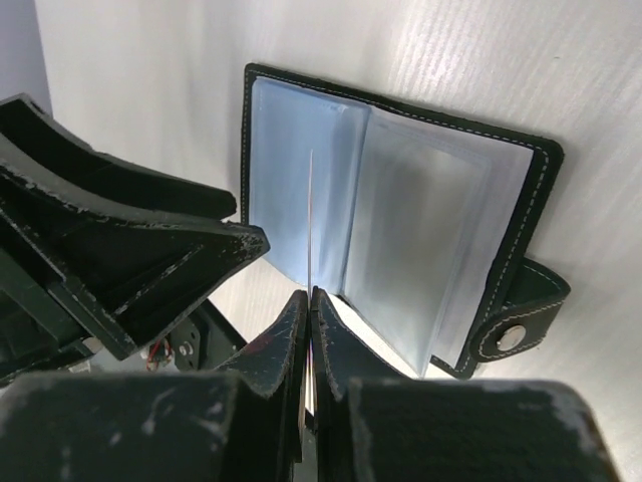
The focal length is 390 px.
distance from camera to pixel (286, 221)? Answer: 8.2 in
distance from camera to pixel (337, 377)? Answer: 2.8 in
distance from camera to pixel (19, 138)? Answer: 7.2 in
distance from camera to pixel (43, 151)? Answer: 7.4 in
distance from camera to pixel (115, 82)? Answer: 13.0 in
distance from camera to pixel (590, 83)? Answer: 4.4 in
